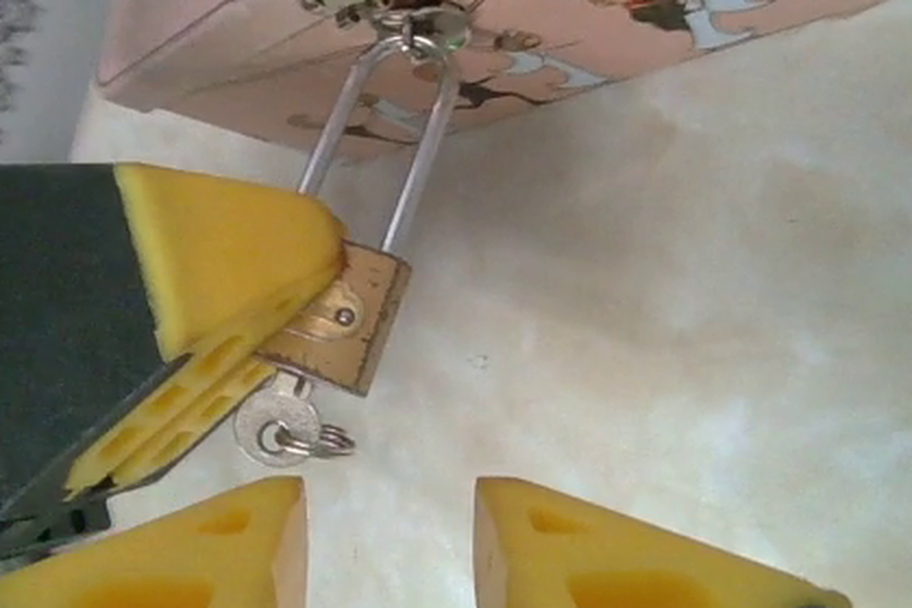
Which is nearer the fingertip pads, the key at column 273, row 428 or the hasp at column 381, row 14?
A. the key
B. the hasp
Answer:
A.
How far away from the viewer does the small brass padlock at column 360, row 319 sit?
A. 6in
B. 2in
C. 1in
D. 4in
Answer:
A.
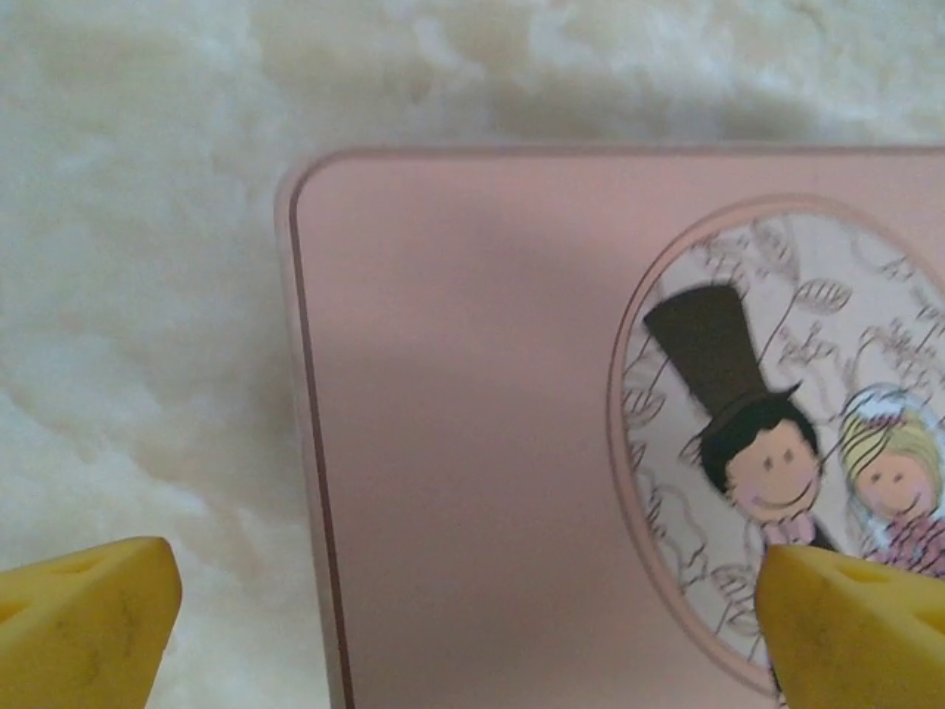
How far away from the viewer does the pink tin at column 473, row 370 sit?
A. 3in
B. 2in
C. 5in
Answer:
C.
